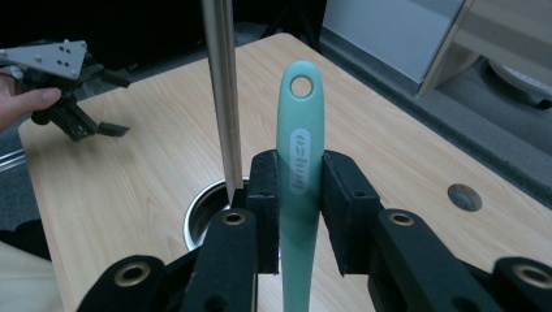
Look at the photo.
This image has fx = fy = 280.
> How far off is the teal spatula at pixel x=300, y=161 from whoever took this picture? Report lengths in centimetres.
roughly 10 cm
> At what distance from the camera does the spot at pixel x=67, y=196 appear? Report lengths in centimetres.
roughly 40 cm
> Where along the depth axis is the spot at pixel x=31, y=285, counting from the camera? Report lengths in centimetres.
roughly 35 cm
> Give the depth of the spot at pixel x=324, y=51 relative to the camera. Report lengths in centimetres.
roughly 182 cm
